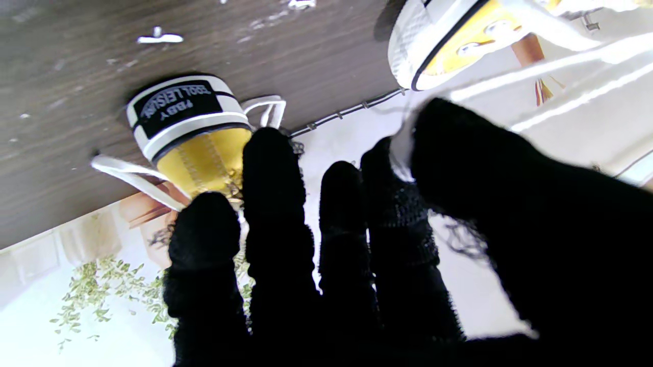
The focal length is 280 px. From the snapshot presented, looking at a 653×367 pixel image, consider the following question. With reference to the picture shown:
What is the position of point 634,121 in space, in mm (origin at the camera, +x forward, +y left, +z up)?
(490, -559, 120)

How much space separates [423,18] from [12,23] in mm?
167

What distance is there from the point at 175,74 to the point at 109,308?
0.412 meters

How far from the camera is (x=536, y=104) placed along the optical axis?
479mm

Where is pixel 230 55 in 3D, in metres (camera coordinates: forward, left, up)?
(0.143, 0.048, 0.068)

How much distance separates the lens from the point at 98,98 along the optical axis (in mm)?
132

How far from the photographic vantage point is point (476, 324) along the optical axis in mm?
453

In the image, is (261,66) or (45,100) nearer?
(45,100)

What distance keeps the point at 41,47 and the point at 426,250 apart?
0.477ft

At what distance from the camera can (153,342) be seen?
0.386m

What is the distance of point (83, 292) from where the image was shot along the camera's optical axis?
1.299ft

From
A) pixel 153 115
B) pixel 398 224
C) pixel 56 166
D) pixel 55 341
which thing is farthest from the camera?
pixel 55 341

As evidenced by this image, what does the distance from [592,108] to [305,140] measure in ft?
1.664

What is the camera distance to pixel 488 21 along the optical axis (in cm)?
13.7

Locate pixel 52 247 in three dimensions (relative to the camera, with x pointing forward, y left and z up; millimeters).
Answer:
(406, 402, -88)

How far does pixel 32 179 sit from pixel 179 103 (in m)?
0.151

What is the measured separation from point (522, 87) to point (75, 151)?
24.07 inches

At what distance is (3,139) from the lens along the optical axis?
131 mm

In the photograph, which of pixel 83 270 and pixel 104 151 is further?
pixel 83 270

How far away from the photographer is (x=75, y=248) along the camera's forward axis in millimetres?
408

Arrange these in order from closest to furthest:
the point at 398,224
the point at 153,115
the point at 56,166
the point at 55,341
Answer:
the point at 398,224
the point at 153,115
the point at 56,166
the point at 55,341

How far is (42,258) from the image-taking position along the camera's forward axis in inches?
15.81
